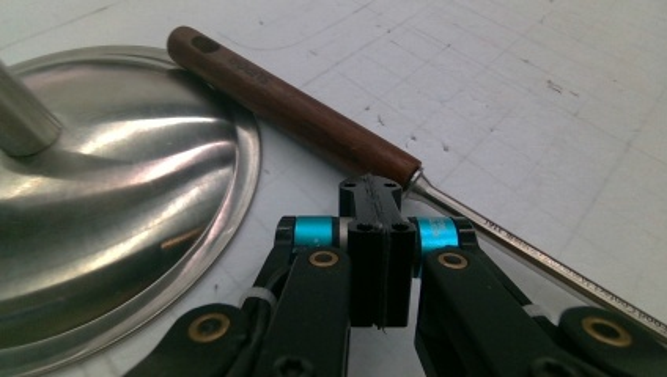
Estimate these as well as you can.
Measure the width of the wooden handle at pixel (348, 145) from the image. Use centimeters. 1.6 cm
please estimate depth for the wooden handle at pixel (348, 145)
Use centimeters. 12.5 cm
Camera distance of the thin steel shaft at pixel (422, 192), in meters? 0.121 m
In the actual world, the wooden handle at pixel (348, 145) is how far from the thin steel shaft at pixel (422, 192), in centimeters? 3.1 cm
